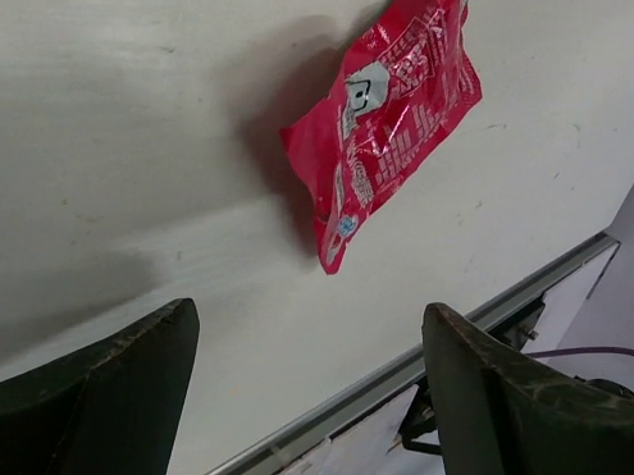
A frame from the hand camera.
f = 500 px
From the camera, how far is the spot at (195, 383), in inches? 7.7 in.
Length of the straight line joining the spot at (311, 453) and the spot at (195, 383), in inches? 5.5 in.
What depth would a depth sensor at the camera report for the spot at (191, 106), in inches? 5.3 in.
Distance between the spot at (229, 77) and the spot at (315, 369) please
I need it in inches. 6.5 in.
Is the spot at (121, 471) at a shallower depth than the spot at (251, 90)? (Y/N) Y.
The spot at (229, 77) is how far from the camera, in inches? 5.4 in.
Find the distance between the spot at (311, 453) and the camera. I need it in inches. 12.0 in.
